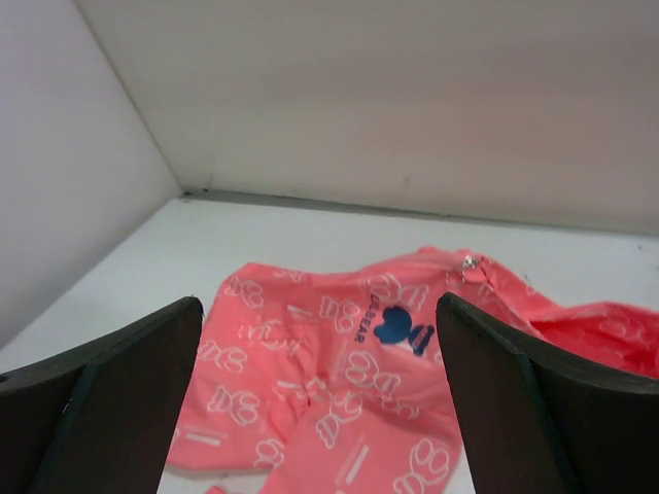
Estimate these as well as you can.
Could you work out the distance between pixel (x=63, y=420) and pixel (x=367, y=448), in cm? Roughly is fine. Write numbers in words. Forty centimetres.
Please report the distance between the lens and pixel (x=367, y=448). (Unit: cm) Roughly is fine. Write numbers in words. Forty-two centimetres.
If I'm looking through this camera, how far away is pixel (x=575, y=243), in cm? Roughly is fine. Write numbers in words. Sixty-four centimetres.
Identify whichever of pixel (x=345, y=42) and pixel (x=223, y=406) lies farther from the camera. Pixel (x=345, y=42).
Work out how far pixel (x=575, y=243) is from pixel (x=223, y=406). (Unit: cm) Roughly is fine. Write numbers in words. Fifty-seven centimetres.
From the camera, how far is pixel (x=300, y=77), in cm? Roughly is fine. Write numbers in words. Seventy-one centimetres.
camera to pixel (x=63, y=420) distance pls
(Unit: cm) Roughly is fine. Write numbers in words. Seven centimetres.
Along the viewing direction, how far away is pixel (x=165, y=240), in cm? Roughly is fine. Write numbers in words. Eighty-nine centimetres.
